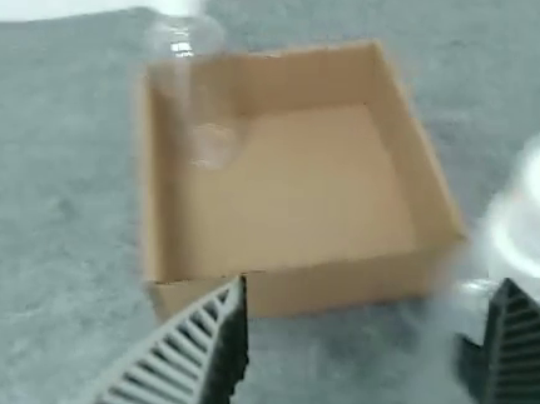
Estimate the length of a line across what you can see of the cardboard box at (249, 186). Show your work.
Actual size ≈ 14.6 cm
Edges: (143, 197), (438, 167)
Apparent size = √((438 - 143)² + (197 - 167)²) = 297 px
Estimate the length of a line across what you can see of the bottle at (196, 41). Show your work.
Actual size ≈ 4.2 cm
Edges: (149, 50), (224, 37)
Apparent size = √((224 - 149)² + (50 - 37)²) = 76 px
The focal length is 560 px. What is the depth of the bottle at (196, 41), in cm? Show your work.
Depth = focal length × actual size / apparent size = 560 × 4.2 / 76 = 30.9 cm
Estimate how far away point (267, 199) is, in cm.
32.1
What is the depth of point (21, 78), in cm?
36.7
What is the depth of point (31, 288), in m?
0.285
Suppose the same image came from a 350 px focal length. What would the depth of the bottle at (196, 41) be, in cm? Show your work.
Depth = focal length × actual size / apparent size = 350 × 4.2 / 76 = 19.3 cm
